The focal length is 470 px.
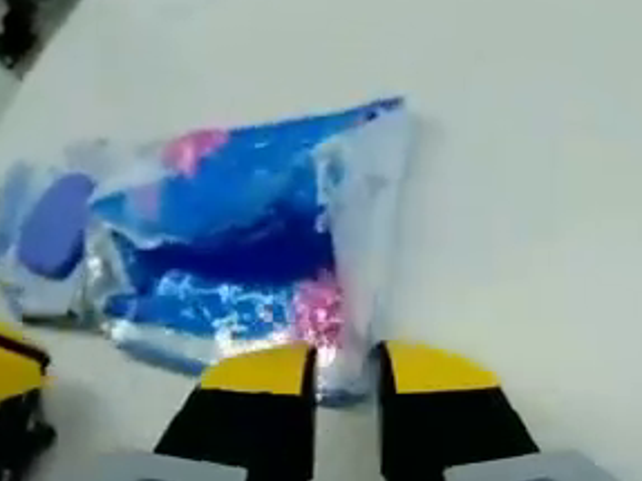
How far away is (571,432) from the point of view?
9.7cm

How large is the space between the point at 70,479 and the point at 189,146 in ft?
0.580

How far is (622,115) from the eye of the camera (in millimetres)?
119

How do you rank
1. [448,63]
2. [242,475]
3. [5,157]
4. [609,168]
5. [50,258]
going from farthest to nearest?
[5,157] > [50,258] > [448,63] > [609,168] > [242,475]

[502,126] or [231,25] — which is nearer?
[502,126]

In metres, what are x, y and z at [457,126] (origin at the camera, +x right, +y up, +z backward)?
(0.047, 0.038, -0.153)

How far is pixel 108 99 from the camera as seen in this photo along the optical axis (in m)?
0.362

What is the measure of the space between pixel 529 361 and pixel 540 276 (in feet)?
0.077

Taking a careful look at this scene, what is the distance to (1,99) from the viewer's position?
164.5 centimetres

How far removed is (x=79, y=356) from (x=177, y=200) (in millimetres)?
109

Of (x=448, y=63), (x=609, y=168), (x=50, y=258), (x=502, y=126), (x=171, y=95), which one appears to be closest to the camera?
(x=609, y=168)

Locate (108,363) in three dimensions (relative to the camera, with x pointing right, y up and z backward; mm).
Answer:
(-98, -62, -204)

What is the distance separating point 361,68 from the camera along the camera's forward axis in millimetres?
195

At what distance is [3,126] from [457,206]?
740 millimetres

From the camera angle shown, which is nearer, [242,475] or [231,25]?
[242,475]

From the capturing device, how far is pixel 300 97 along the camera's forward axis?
0.209 m

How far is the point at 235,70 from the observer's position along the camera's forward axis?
0.837 feet

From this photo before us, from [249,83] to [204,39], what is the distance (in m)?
0.096

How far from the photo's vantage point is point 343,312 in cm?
12.7

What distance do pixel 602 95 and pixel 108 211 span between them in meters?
0.197

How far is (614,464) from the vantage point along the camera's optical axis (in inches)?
3.43

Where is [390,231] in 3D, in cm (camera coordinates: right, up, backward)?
(2.2, 0.3, -14.7)
